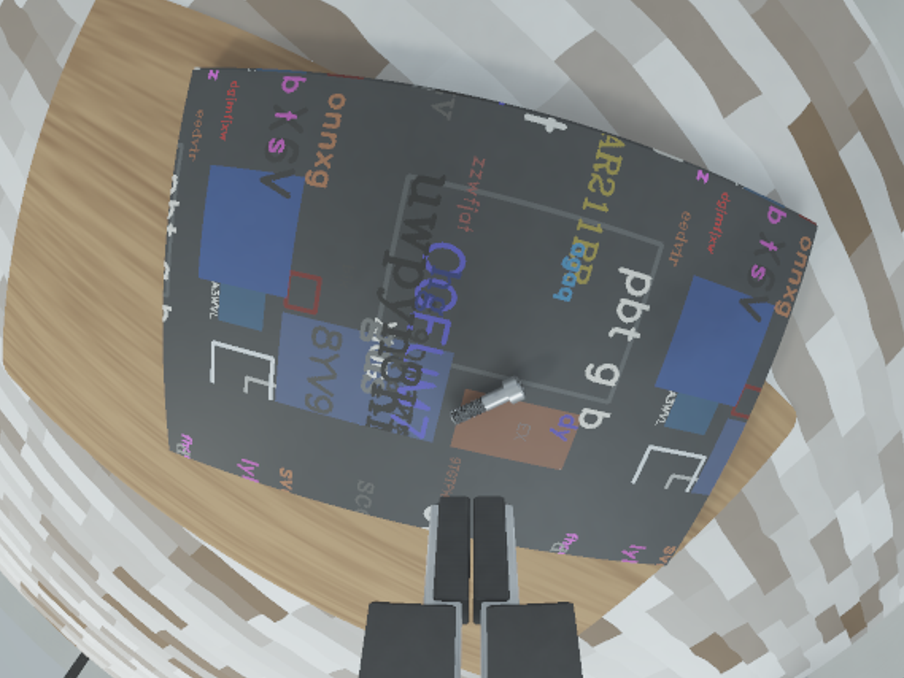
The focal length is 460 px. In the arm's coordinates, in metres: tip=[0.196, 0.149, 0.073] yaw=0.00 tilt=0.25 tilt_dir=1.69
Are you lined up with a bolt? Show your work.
Bolt: pixel (490, 400)
Going straight down, the gripper lands at: (475, 444)
Offset right in the picture ≈ 0.004 m
Offset up in the picture ≈ 0.018 m
Picture right, in the arm's axes = (cos(yaw), sin(yaw)) = (cos(0.00), sin(0.00)) = (1.000, 0.000)
Picture up, in the arm's axes = (-sin(yaw), cos(yaw)) = (0.000, 1.000)
Move = offset right × picture right + offset up × picture up = 0.004 × (1.000, 0.000) + 0.018 × (0.000, 1.000) = (0.004, 0.018) m
Goal = tip + move = (0.196, 0.149) + (0.004, 0.018) = (0.200, 0.167) m
Distance to move = √(0.004² + 0.018²) = 0.018 m
Lined up (within 0.02 m)? 0.018 < 0.02, so yes
